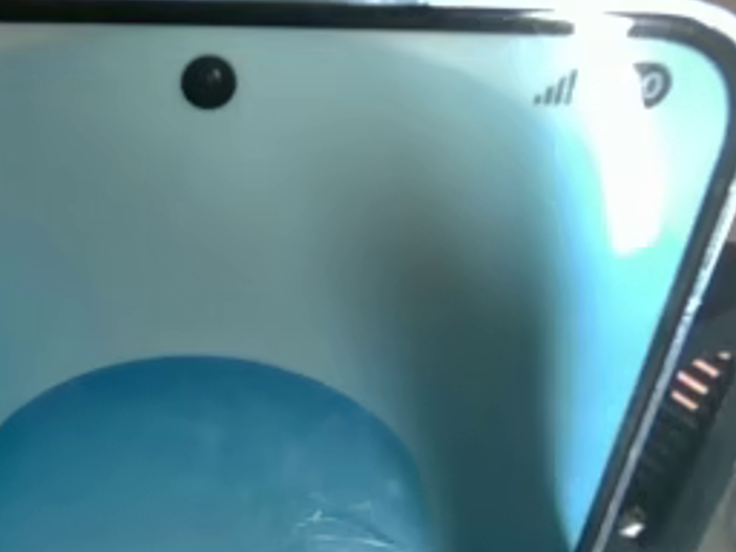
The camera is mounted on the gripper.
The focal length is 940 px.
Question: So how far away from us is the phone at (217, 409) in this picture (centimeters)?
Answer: ~7.1 cm

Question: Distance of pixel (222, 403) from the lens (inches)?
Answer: ~2.8 in

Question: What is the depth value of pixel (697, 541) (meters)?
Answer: ~0.237 m

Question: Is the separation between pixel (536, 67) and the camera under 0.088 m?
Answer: yes

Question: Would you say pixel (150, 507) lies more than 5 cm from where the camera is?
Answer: yes

